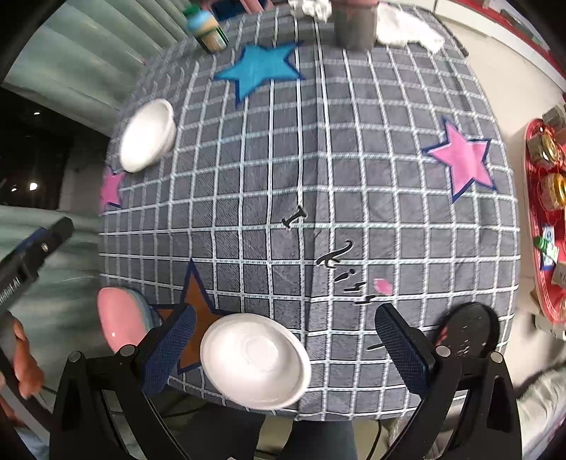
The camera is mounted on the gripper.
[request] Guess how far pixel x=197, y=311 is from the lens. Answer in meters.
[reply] 0.283 meters.
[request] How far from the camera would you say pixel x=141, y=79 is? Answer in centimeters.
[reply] 38.5 centimeters.
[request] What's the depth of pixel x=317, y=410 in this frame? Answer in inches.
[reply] 8.9 inches.
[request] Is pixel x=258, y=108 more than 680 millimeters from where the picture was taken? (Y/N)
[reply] N.
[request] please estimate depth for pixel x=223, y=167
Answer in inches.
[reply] 11.3 inches.
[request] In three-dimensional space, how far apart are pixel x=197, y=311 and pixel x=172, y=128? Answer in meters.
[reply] 0.308 meters.
